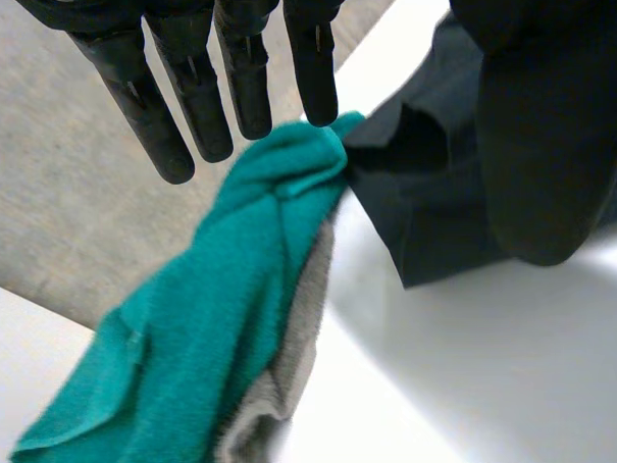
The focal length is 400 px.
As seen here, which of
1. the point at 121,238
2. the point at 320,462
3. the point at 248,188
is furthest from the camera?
the point at 121,238

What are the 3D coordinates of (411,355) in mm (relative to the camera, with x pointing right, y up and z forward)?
(48, -57, 183)

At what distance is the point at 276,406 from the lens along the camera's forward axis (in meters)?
0.21

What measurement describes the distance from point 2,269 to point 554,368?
2.090 feet

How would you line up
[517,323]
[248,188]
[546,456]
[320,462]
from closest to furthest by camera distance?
[546,456]
[517,323]
[320,462]
[248,188]

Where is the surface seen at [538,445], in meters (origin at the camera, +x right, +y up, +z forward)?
(0.075, -0.070, 0.127)

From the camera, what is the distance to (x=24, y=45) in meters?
0.47

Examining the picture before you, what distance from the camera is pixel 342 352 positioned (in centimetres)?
21.6

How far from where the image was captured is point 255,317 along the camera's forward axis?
0.23 metres

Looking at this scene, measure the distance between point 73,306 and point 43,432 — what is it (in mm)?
327

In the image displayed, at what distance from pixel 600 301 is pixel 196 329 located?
0.618 ft

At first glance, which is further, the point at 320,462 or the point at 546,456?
the point at 320,462

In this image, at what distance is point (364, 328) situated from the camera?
0.702 feet

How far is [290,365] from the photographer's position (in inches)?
9.02

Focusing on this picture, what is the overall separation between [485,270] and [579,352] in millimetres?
54

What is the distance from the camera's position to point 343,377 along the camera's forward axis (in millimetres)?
205

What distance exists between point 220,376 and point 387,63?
1.210 feet

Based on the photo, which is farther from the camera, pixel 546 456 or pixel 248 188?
pixel 248 188

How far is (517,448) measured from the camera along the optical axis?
0.13 meters

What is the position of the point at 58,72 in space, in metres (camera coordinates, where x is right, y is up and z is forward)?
(-0.302, 0.192, 0.489)

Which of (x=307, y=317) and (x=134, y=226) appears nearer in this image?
(x=307, y=317)

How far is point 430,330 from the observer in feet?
0.60

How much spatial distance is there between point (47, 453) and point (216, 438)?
164mm
